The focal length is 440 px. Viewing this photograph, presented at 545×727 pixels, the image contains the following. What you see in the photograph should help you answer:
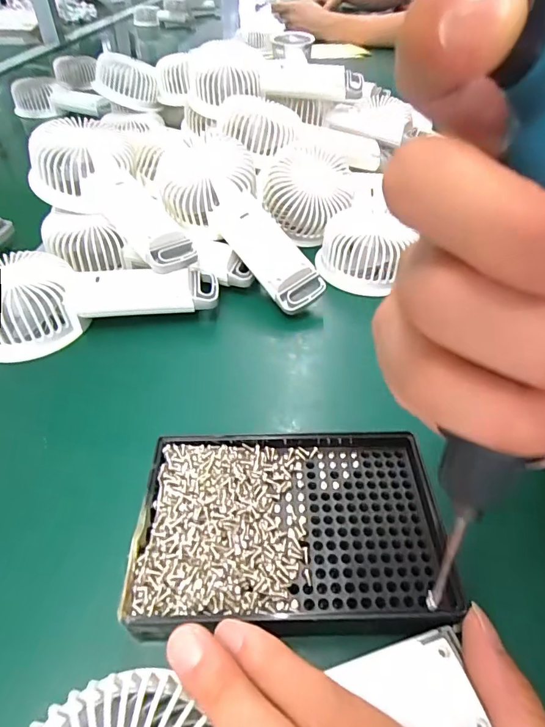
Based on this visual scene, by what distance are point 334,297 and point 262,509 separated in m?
0.20

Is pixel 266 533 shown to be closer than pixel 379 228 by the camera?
Yes

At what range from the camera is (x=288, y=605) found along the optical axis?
18.3 centimetres

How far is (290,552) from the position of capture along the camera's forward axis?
19.7 centimetres

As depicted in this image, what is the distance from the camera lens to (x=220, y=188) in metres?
0.35

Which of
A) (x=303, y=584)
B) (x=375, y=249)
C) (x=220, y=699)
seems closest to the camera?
(x=220, y=699)

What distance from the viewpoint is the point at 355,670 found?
0.16 meters

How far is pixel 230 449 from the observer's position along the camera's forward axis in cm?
23.2

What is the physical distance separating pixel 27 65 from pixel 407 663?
1272mm

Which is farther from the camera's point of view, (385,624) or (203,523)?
(203,523)

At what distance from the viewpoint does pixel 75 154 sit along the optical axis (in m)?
0.34

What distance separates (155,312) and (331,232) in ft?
0.54

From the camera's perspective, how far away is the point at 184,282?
321 millimetres

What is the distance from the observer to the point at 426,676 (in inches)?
6.25

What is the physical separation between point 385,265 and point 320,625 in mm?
263

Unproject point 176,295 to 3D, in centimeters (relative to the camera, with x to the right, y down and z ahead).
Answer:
(-7.0, -4.9, 31.6)

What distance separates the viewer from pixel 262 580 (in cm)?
18.7

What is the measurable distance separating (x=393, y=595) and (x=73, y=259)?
31.5 cm

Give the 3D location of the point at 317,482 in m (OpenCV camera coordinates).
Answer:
(0.023, 0.061, 0.223)

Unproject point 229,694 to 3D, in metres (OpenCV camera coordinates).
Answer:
(-0.013, 0.103, 0.135)

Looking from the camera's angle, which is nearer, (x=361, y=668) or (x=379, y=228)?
(x=361, y=668)

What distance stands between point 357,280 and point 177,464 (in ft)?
0.69

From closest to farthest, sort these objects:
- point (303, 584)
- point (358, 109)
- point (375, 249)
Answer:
point (303, 584) < point (375, 249) < point (358, 109)
